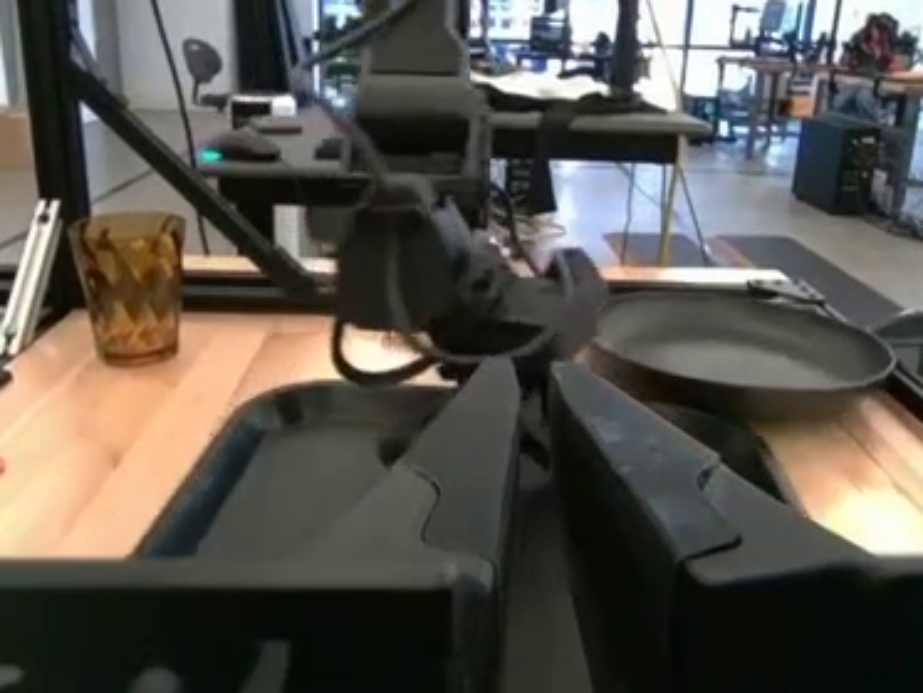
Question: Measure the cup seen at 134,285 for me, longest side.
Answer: It's about 12.9 centimetres long.

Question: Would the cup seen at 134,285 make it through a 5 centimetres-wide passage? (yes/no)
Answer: no

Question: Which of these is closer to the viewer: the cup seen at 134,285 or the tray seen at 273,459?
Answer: the tray

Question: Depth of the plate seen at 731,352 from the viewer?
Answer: The camera is 72.5 centimetres from the plate seen at 731,352.

